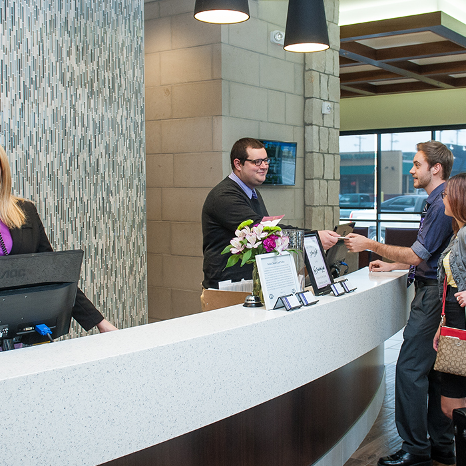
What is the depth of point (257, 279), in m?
2.574
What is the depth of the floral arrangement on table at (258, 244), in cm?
258.6
